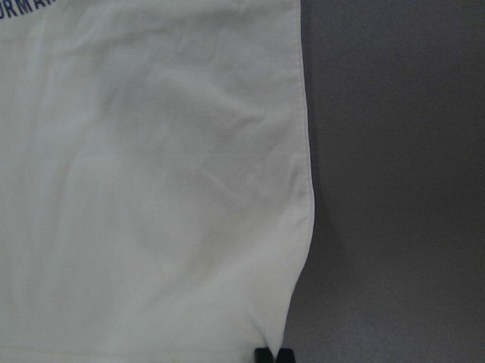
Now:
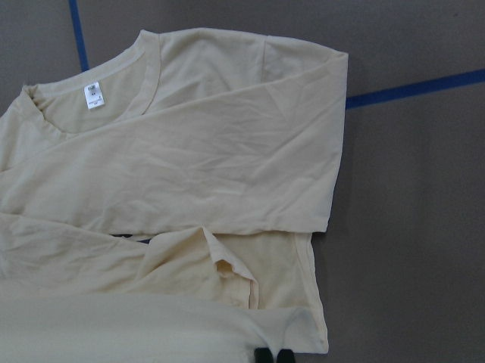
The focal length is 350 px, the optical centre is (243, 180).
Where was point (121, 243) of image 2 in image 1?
out of view
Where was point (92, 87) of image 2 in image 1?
out of view
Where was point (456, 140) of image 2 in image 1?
out of view
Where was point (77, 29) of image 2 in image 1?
out of view
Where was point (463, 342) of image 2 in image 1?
out of view
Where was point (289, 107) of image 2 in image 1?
out of view
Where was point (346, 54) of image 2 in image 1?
out of view
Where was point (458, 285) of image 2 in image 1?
out of view
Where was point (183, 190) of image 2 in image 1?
out of view
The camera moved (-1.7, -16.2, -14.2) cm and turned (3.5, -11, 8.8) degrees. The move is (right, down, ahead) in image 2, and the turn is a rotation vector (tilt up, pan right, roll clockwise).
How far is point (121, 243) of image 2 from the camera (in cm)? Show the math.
Same point in image 1: out of view, so can't triangulate
Estimated depth ~ 39.1 cm
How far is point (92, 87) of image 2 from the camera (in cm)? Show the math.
Same point in image 1: out of view, so can't triangulate
Estimated depth ~ 38.5 cm
